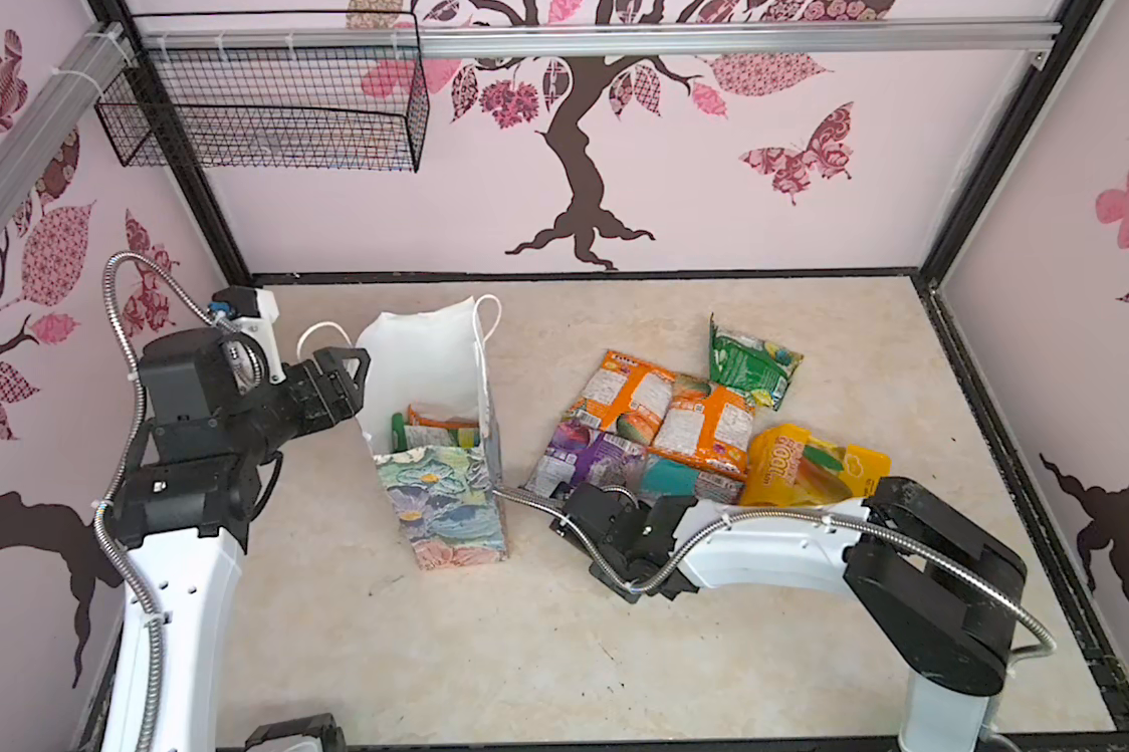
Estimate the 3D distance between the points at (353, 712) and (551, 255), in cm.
73.8
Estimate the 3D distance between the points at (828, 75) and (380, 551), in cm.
88.6
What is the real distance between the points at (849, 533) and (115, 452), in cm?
53.3
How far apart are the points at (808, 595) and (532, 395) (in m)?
0.458
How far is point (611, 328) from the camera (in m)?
1.165
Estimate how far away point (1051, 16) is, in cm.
94.4
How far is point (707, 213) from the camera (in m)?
1.207
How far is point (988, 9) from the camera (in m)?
0.960
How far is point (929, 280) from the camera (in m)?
1.266
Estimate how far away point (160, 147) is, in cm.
101.3
